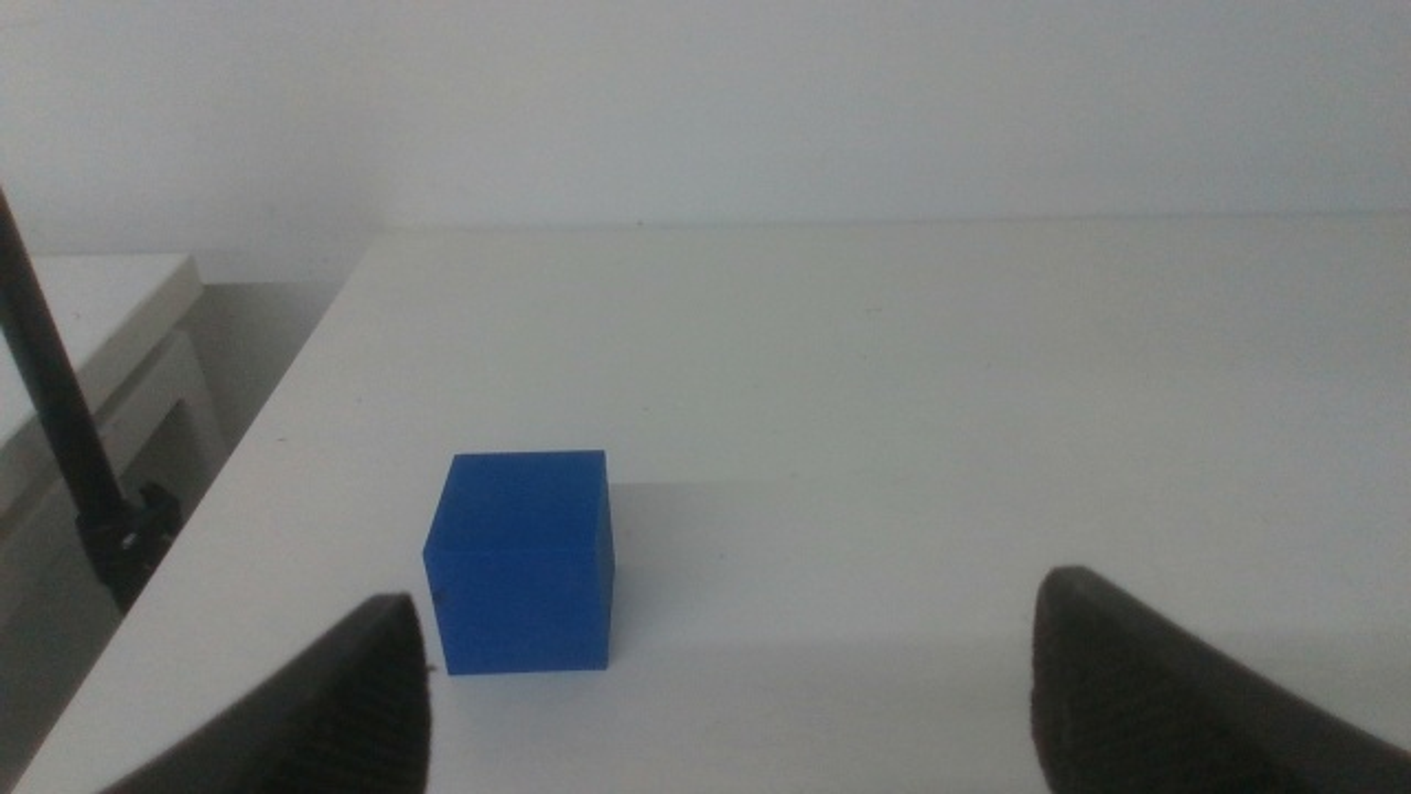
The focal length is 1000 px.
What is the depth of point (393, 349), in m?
0.510
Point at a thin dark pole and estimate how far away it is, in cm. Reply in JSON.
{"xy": [54, 420], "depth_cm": 44.6}
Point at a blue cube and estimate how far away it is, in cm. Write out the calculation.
Location: (523, 561)
Edges: (515, 452), (523, 672)
Size in the image = sqrt((523 - 515)**2 + (672 - 452)**2) = 220 px
Real size ~ 7.1 cm
Depth = focal length * real size / size in the image = 1000 * 7.1 / 220 = 32.3 cm
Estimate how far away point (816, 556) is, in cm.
36.4
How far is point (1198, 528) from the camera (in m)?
0.372
